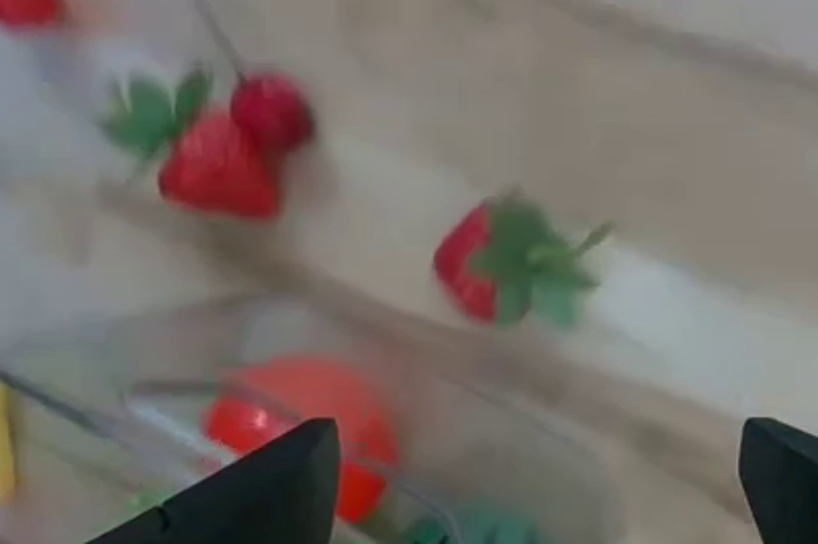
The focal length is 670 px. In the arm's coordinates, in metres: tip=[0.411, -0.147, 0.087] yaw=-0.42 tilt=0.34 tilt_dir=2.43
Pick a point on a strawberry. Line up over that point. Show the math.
Strawberry: at (510, 273)
Where the gripper would land: (635, 320)
Error right in the picture ≈ -0.028 m
Error up in the picture ≈ 0.017 m
Picture right, in the arm's axes = (cos(yaw), sin(yaw)) = (cos(-0.42), sin(-0.42)) = (0.913, -0.408)
Picture up, in the arm's axes = (-sin(yaw), cos(yaw)) = (0.408, 0.913)
Move = error right × picture right + error up × picture up = -0.028 × (0.913, -0.408) + 0.017 × (0.408, 0.913) = (-0.019, 0.027) m
New position = tip + move = (0.411, -0.147) + (-0.019, 0.027) = (0.392, -0.120) m
Distance to move = √((-0.019)² + 0.027²) = 0.033 m
Lined up already (within 0.02 m)? 0.033 ≥ 0.02, so no
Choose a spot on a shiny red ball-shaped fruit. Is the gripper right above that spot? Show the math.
Shiny red ball-shaped fruit: at (268, 103)
Where the gripper would land: (635, 320)
Error right in the picture ≈ -0.101 m
Error up in the picture ≈ 0.060 m
Picture right, in the arm's axes = (cos(yaw), sin(yaw)) = (cos(-0.42), sin(-0.42)) = (0.913, -0.408)
Picture up, in the arm's axes = (-sin(yaw), cos(yaw)) = (0.408, 0.913)
Move = error right × picture right + error up × picture up = -0.101 × (0.913, -0.408) + 0.060 × (0.408, 0.913) = (-0.068, 0.096) m
New position = tip + move = (0.411, -0.147) + (-0.068, 0.096) = (0.343, -0.051) m
Distance to move = √((-0.068)² + 0.096²) = 0.118 m
Lined up (within 0.02 m)? 0.118 ≥ 0.02, so no
